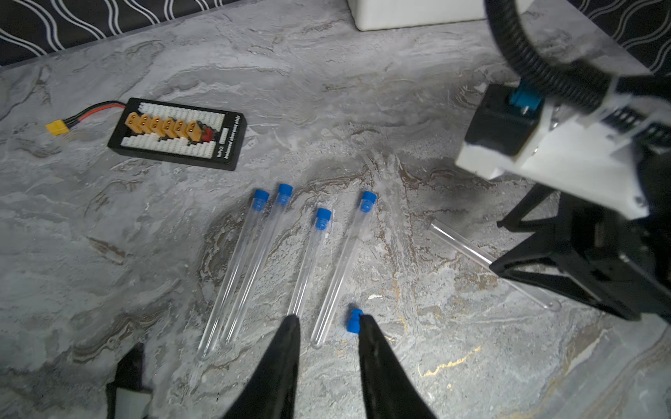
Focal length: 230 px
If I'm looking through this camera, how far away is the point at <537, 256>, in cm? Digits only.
16.0
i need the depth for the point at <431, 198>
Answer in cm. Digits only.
28.8
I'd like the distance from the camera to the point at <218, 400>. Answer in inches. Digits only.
8.2
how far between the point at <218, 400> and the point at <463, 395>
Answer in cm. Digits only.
22.5
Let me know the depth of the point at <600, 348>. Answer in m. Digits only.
0.241
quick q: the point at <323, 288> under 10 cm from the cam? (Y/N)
N
